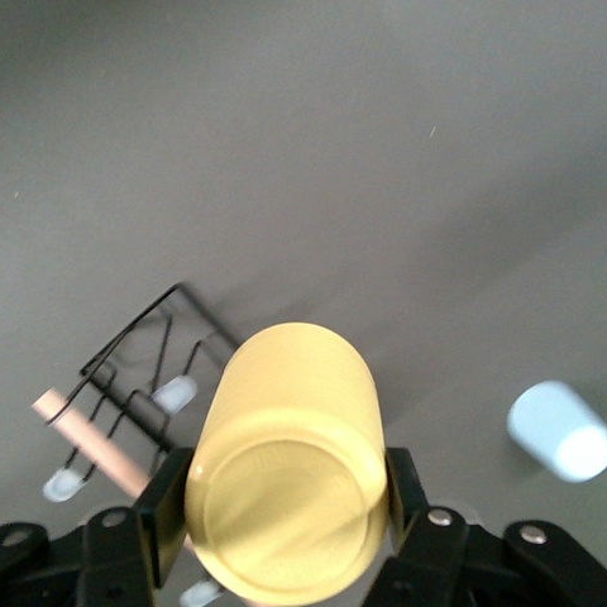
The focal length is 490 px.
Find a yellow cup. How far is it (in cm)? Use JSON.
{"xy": [287, 487], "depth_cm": 13.0}
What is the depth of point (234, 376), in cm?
16.7
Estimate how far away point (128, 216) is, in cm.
44.5
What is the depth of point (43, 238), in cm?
44.3
